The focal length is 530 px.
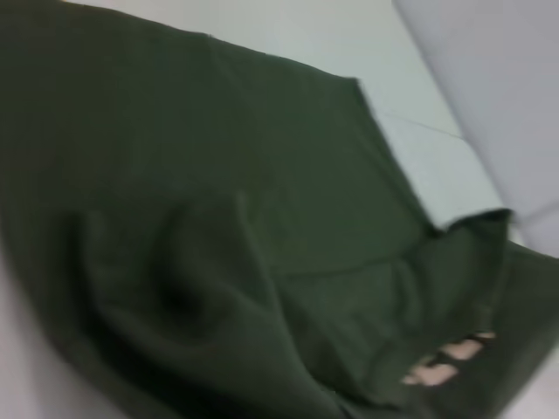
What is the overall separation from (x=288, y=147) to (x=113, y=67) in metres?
0.17

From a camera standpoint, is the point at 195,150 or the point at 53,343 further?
the point at 195,150

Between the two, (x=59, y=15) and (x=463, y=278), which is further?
(x=463, y=278)

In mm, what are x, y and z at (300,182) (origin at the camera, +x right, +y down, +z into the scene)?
(24, -26, 462)

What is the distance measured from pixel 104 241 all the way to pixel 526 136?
0.79m

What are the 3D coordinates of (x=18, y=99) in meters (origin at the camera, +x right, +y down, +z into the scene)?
(-0.141, -0.063, 0.298)

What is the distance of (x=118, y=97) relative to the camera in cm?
35.4

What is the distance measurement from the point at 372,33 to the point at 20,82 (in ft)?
2.10

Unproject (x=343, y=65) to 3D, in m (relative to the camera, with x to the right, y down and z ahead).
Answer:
(0.089, -0.188, 0.683)

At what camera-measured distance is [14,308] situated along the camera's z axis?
0.805 ft

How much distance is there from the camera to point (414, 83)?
2.792ft

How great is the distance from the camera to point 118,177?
0.32 metres

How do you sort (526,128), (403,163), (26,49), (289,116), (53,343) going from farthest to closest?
(526,128) → (403,163) → (289,116) → (26,49) → (53,343)

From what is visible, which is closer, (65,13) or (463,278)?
(65,13)

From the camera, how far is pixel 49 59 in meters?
0.33

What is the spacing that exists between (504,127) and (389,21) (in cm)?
26.9

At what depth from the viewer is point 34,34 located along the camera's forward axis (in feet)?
1.09

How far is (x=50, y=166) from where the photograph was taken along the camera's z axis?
290 mm

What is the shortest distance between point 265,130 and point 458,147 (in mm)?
483

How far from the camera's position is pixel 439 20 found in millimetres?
980

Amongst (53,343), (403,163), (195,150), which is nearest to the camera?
(53,343)

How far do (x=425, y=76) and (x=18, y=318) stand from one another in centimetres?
82.7

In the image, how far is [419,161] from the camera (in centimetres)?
68.9
